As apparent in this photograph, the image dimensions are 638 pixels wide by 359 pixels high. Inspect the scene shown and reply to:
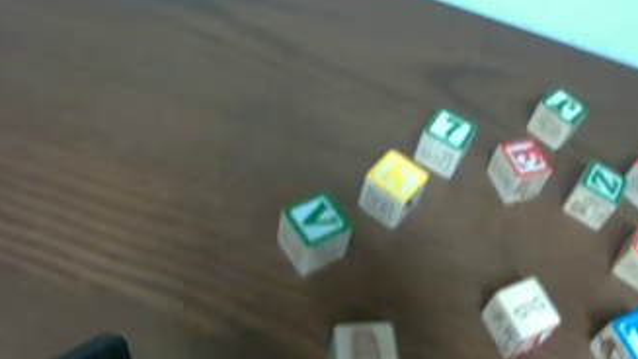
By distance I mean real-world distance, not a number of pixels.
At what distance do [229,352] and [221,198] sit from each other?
0.323ft

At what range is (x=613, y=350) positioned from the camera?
0.348 metres

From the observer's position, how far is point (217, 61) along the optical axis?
1.567ft

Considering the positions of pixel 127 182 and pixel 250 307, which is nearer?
pixel 250 307

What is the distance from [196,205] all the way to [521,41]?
0.322 m

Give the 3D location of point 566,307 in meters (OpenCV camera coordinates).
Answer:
(0.157, 0.082, 0.385)

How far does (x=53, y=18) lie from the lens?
483 millimetres

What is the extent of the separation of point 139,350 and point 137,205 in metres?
0.088

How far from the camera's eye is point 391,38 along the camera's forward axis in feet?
1.713

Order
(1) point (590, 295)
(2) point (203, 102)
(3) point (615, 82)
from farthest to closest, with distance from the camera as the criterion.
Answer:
1. (3) point (615, 82)
2. (2) point (203, 102)
3. (1) point (590, 295)

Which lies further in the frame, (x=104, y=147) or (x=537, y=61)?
(x=537, y=61)

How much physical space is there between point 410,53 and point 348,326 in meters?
0.263

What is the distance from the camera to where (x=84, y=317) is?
0.352 meters

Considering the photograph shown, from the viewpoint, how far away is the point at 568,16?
0.536m

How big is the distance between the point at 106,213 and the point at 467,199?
223mm

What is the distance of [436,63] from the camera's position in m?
0.509

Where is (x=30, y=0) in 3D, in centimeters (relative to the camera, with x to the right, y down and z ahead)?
(-20.3, -12.9, 49.2)

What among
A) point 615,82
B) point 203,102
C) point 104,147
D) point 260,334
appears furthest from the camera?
point 615,82

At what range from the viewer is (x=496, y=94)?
497 mm

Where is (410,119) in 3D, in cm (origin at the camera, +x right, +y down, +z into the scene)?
(6.9, -4.4, 46.6)

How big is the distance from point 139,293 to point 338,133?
0.546 ft

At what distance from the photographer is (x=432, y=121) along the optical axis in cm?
42.5

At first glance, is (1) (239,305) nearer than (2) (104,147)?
Yes
